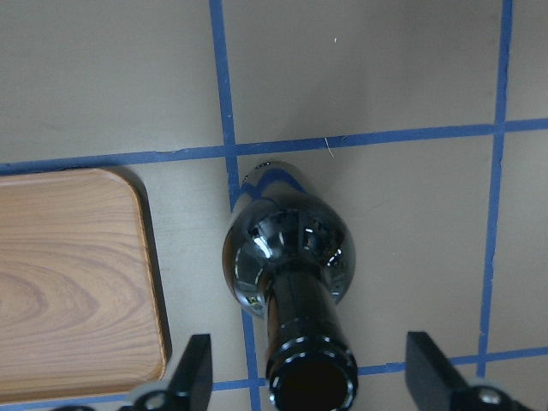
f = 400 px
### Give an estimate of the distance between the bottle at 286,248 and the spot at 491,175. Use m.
0.266 meters.

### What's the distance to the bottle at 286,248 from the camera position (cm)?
18.9 centimeters.

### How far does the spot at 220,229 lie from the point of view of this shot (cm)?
36.4 centimeters.

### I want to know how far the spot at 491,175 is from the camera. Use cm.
36.5 centimeters.

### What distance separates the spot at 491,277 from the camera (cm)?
39.2 centimeters.

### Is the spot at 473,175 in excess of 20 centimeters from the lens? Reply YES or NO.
YES.

